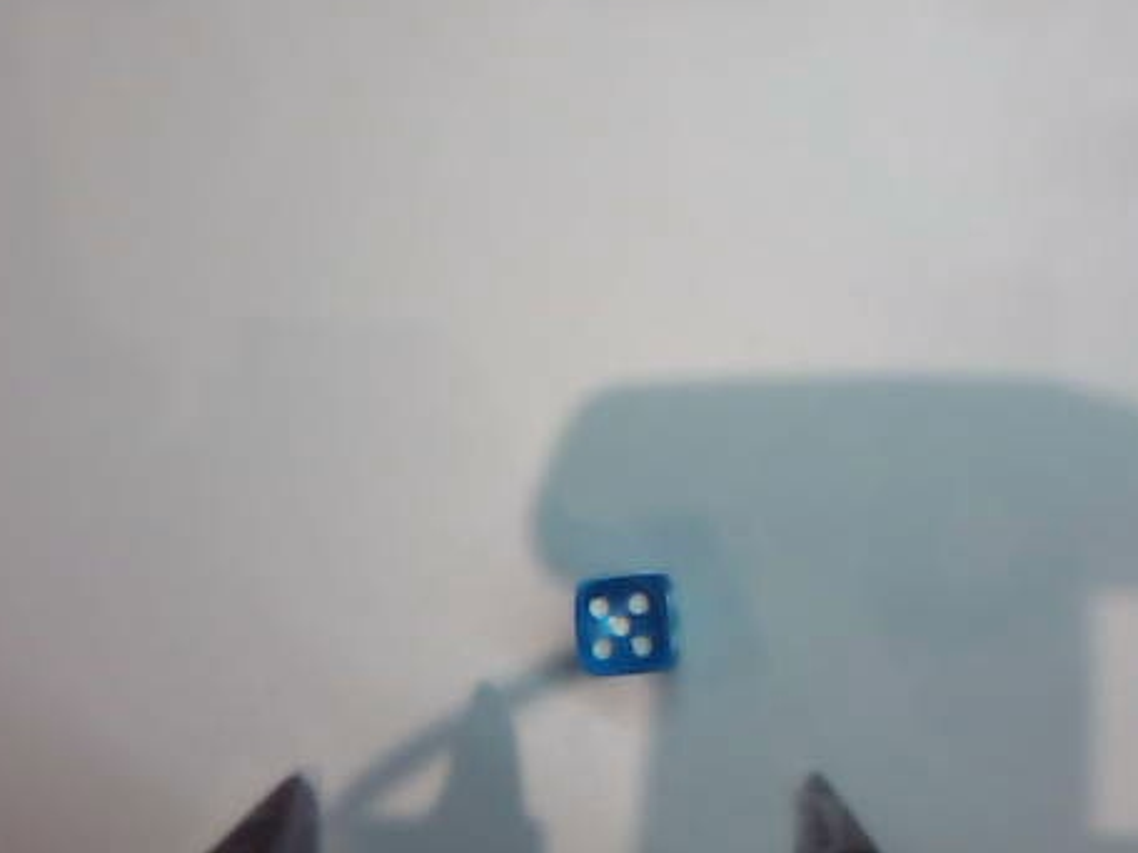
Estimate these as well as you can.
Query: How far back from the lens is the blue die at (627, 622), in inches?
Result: Its depth is about 5 in.
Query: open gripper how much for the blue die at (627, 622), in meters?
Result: Maybe 0.01 m.
